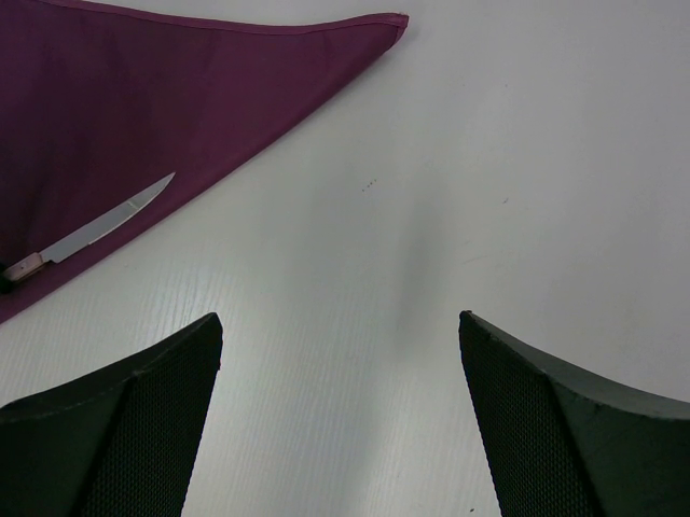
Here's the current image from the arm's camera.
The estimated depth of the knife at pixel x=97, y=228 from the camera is 0.326 metres.
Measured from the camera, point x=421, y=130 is 0.329 metres away.
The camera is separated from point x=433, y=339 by 0.313 metres.
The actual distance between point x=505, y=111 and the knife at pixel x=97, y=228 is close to 0.332 metres.
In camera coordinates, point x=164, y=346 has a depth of 0.107 metres.
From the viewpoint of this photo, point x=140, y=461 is 0.087 metres away.
